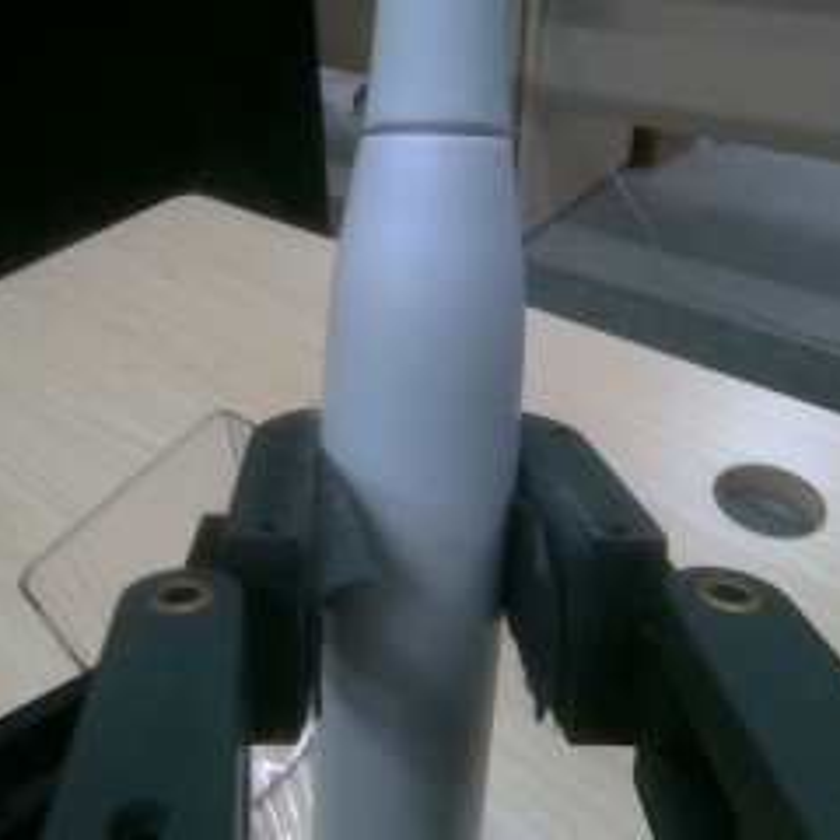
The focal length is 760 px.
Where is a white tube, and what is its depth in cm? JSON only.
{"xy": [425, 358], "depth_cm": 8.4}
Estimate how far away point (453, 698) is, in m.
0.09
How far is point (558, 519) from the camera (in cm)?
8.1
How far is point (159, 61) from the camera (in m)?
0.89
